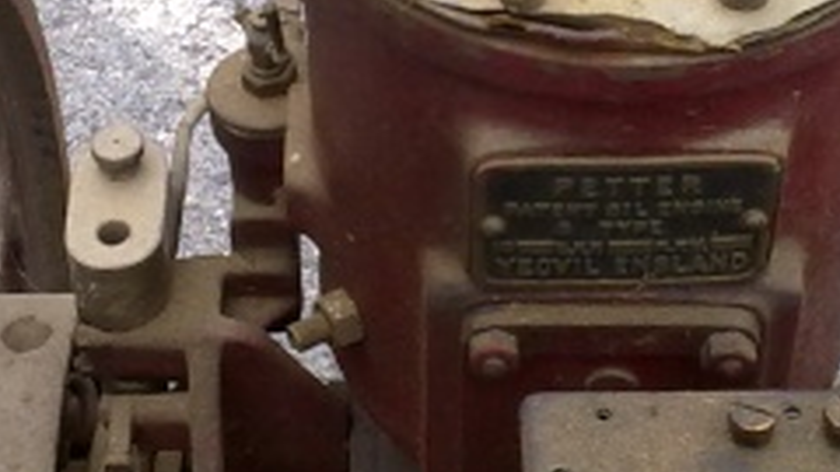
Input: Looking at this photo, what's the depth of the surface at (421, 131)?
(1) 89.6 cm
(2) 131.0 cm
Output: (2) 131.0 cm
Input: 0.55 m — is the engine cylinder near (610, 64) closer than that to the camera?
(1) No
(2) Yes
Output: (1) No
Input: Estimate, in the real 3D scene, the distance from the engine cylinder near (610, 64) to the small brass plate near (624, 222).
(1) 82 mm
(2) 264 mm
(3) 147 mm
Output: (1) 82 mm
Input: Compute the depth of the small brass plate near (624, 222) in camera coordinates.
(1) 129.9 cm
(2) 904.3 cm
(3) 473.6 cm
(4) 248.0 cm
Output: (1) 129.9 cm
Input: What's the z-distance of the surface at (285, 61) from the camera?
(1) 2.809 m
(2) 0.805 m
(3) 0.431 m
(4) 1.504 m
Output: (4) 1.504 m
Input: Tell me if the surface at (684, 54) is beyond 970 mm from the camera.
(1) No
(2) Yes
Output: (2) Yes
